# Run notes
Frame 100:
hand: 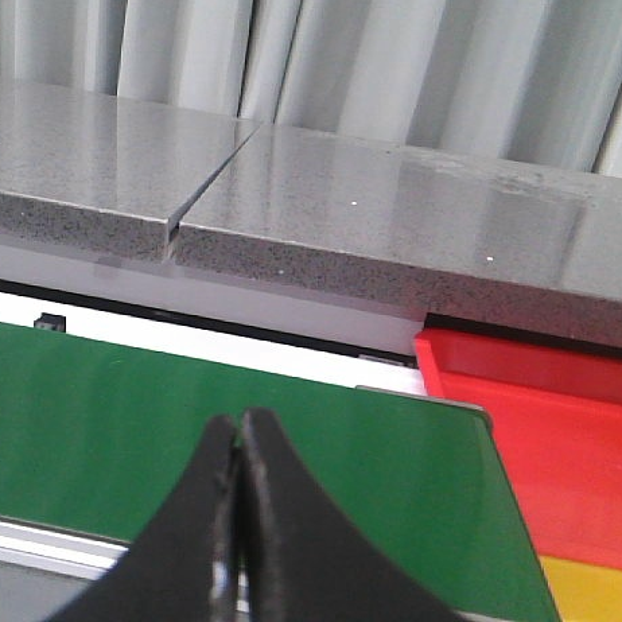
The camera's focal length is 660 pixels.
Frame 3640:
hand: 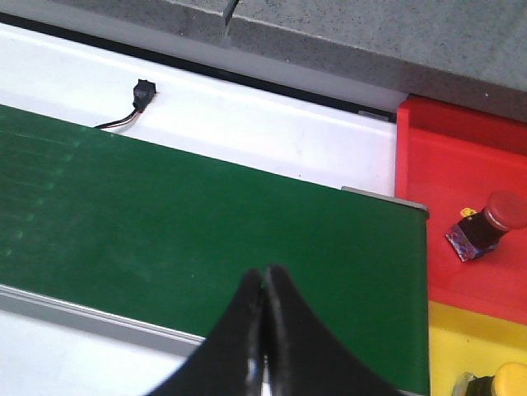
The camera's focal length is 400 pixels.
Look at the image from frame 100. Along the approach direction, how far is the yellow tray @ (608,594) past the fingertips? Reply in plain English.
Along where the gripper points, the separation between its tips and the yellow tray @ (608,594) is 16.3 cm.
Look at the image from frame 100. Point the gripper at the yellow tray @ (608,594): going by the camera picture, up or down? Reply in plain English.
In the wrist camera image, pointing straight at the yellow tray @ (608,594) requires the gripper to move down.
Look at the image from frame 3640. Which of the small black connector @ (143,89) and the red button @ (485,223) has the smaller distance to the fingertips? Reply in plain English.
Given the small black connector @ (143,89) and the red button @ (485,223), the closer one to the gripper is the red button.
